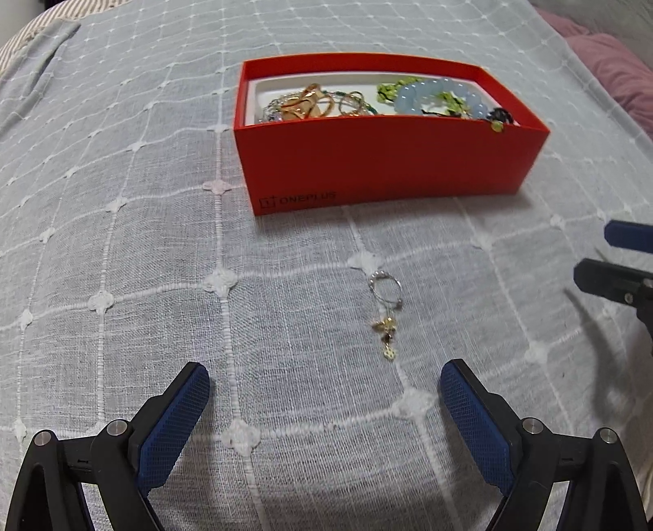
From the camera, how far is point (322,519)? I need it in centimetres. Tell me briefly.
Looking through the camera, point (322,519) is about 8.4 centimetres away.
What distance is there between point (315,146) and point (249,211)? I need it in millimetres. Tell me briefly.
The direct distance between point (315,146) and point (249,211) works out to 55 millimetres.
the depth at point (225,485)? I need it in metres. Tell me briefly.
Along the camera's viewing axis, point (225,485) is 0.089 metres out.
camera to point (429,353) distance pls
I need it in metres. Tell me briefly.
Point (429,353) lies at roughly 0.120 metres from the camera.
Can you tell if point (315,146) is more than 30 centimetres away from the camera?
No
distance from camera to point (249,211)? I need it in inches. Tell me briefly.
From the lens, point (249,211) is about 6.3 inches away.
